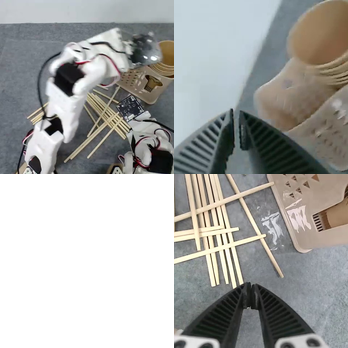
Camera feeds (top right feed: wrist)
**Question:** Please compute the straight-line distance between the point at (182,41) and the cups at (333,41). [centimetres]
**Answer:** 27.7 centimetres

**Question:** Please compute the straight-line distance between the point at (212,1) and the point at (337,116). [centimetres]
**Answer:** 33.8 centimetres

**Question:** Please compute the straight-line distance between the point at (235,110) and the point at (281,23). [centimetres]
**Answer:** 23.0 centimetres

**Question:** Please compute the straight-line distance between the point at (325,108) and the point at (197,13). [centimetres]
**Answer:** 32.1 centimetres

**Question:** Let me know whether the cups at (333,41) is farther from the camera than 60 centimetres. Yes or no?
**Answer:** no

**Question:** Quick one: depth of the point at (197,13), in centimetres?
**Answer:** 45.8 centimetres

